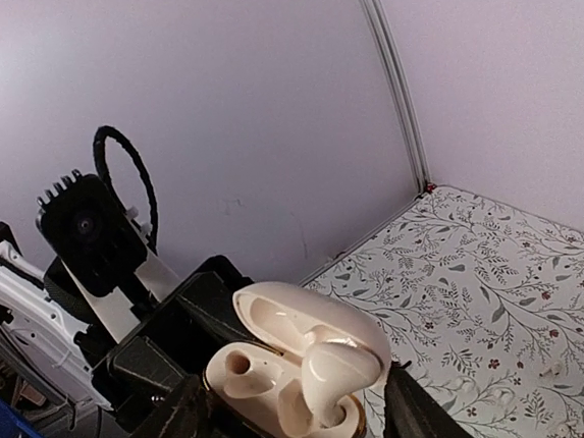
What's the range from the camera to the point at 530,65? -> 17.2 in
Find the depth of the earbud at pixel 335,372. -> 2.9 in
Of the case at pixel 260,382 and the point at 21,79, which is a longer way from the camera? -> the point at 21,79
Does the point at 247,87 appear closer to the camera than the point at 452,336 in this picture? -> no
